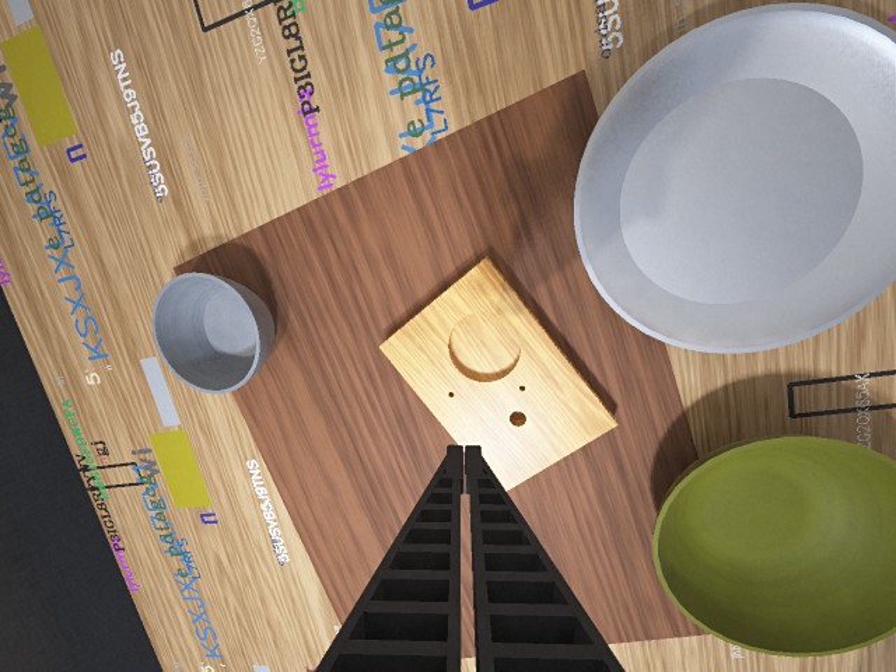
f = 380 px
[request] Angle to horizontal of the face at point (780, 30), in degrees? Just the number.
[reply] 27
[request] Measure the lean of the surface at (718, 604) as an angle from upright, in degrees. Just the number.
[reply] 35
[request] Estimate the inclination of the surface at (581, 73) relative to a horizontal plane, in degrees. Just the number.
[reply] 3
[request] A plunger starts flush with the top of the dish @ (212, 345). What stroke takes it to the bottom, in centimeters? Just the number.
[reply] 3.2
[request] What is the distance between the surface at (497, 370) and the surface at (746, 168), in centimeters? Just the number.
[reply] 18.3
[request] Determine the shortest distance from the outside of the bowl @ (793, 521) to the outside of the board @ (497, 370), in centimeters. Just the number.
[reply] 4.3
